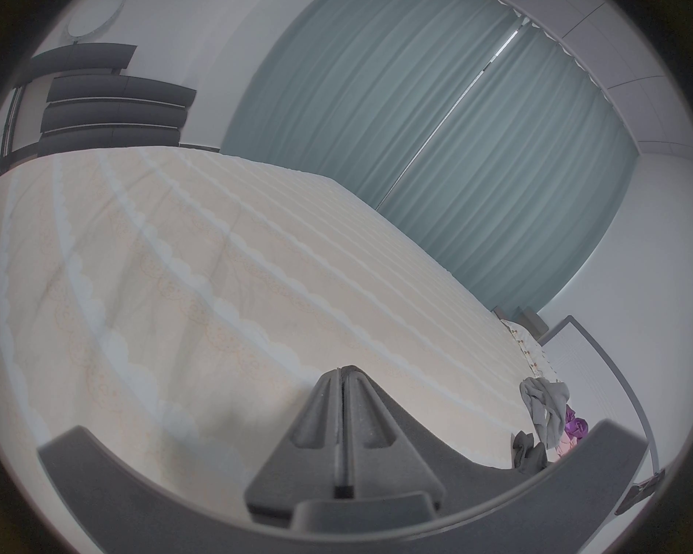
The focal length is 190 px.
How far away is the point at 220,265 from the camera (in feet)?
0.510

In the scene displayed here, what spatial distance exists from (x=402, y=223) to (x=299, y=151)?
3.256 ft

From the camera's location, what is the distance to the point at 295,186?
501 mm

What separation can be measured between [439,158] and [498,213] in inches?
22.74

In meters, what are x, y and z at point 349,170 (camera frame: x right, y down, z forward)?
(0.020, -0.787, 1.298)

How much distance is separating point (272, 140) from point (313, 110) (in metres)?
0.429

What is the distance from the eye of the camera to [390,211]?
1336 millimetres

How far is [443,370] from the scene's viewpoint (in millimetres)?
246

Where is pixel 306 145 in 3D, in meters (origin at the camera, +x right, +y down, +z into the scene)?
(-0.307, -1.036, 1.296)

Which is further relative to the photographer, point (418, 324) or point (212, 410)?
point (418, 324)

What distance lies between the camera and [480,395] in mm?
251

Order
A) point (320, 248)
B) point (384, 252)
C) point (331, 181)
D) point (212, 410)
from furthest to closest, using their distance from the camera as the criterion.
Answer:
1. point (331, 181)
2. point (384, 252)
3. point (320, 248)
4. point (212, 410)

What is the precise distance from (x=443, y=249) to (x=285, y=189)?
1.265 metres

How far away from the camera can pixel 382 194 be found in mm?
1303

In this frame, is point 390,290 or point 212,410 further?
point 390,290

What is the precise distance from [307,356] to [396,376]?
0.335 feet

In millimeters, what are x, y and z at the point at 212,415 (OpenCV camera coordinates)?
(-74, 77, 77)

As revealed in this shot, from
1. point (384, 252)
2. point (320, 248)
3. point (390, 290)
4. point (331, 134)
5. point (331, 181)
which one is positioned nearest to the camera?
point (320, 248)

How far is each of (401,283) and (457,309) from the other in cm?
29.4

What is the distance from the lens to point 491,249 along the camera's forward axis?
1.241 meters

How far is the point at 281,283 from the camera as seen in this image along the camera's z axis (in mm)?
190

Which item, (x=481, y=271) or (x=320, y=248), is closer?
(x=320, y=248)

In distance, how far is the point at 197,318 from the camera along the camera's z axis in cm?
11.0
